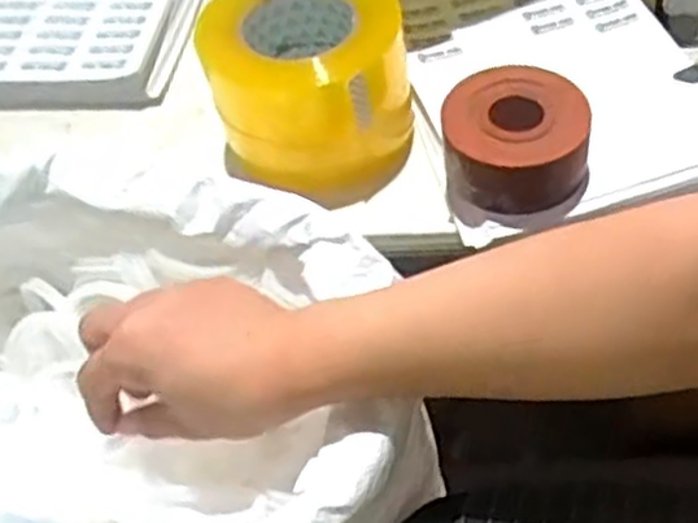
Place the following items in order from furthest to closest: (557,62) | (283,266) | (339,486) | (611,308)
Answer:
(557,62)
(283,266)
(339,486)
(611,308)

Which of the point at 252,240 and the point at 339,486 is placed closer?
the point at 339,486

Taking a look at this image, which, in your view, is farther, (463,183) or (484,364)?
(463,183)

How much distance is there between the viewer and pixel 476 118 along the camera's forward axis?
579 millimetres

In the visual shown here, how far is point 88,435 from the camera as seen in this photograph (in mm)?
529

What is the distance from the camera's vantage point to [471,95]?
0.590m

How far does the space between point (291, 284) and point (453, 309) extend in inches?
6.28

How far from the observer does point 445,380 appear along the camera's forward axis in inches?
16.41

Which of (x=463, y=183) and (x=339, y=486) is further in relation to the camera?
(x=463, y=183)

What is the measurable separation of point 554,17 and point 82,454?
486 mm

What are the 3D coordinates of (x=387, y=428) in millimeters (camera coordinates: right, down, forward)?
(21, 87, 450)

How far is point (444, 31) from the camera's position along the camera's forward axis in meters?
0.723

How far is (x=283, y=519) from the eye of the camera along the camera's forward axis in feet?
1.376

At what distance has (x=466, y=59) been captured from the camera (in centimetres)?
70.7

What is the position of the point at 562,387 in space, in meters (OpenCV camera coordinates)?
(0.102, 0.060, 0.399)

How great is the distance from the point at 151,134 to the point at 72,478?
30.6 cm

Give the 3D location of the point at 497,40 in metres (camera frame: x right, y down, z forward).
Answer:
(0.123, -0.178, 0.710)

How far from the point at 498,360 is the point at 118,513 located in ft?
0.776

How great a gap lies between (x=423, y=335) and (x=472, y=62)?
1.198ft

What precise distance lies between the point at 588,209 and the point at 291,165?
0.215m

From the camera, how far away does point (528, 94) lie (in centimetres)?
58.7

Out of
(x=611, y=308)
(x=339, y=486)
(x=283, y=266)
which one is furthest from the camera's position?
(x=283, y=266)

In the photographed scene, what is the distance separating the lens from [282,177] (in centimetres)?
66.7
